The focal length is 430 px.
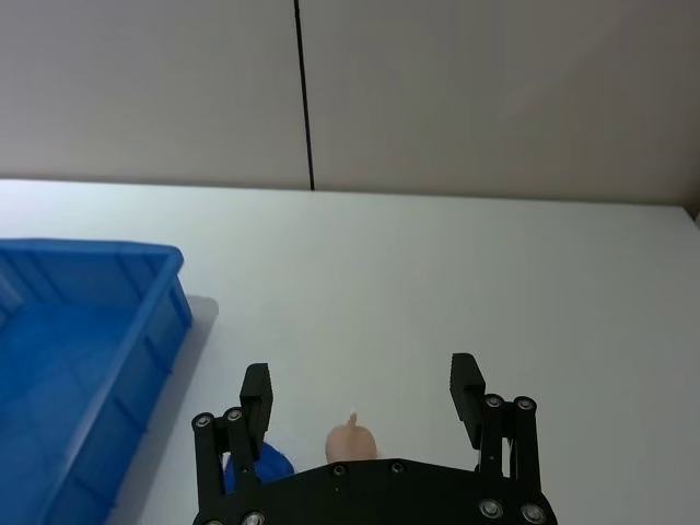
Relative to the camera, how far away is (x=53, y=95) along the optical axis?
459mm

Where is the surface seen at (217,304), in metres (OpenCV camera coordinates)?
(-0.117, 0.037, 0.386)

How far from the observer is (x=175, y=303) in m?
0.34

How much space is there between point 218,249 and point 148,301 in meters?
0.15

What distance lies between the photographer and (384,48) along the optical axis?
0.40 meters

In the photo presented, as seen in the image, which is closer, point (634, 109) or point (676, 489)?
point (676, 489)

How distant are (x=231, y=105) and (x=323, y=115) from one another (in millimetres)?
97

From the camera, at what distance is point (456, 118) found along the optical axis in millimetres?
433

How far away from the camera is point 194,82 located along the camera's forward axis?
436 millimetres

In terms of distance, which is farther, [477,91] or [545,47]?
[477,91]

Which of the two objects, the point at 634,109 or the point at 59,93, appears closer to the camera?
the point at 634,109

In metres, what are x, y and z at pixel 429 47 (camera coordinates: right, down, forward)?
(0.074, -0.197, 0.390)

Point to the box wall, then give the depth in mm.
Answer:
(163,328), 320 mm

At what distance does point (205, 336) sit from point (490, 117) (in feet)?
1.12

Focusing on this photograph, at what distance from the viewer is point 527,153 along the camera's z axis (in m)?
0.45

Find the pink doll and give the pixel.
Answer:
[352, 444]

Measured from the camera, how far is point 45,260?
0.34 metres

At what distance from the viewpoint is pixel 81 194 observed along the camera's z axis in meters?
0.51

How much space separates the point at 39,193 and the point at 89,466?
1.322 ft
